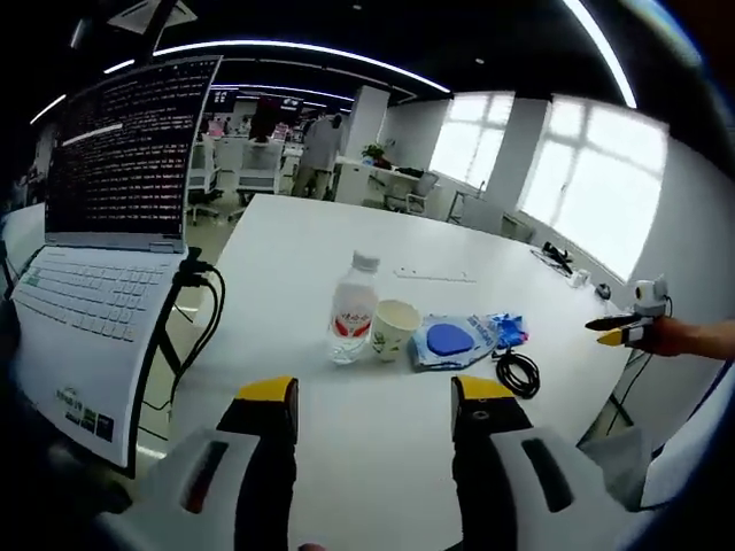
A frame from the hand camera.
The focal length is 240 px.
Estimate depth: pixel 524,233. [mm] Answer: 2366 mm
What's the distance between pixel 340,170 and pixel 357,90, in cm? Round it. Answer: 371 cm
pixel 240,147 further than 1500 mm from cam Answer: yes
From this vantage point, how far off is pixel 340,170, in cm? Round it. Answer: 307 cm
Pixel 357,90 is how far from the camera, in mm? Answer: 4863 mm
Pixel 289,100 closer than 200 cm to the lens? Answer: no
